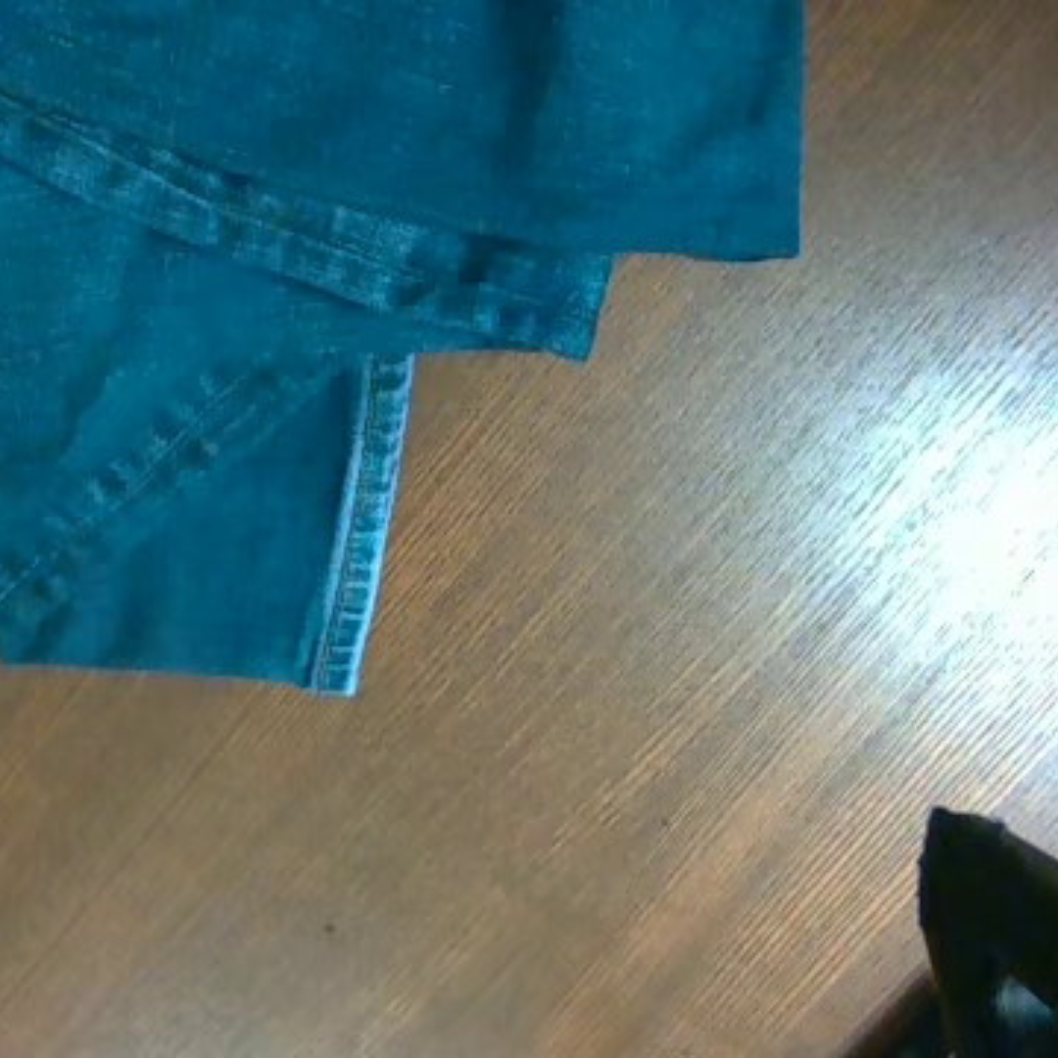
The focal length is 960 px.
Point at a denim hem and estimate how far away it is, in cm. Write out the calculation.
Location: (383, 415)
Endpoints: (330, 692), (395, 360)
Span in pixels = sqrt((395 - 330)**2 + (692 - 360)**2) = 338 px
Real span ~ 10.2 cm
Distance = focal length * real span / span in pixels = 960 * 10.2 / 338 = 29.0 cm
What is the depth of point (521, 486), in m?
0.291
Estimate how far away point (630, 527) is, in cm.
29.3
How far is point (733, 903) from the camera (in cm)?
31.5
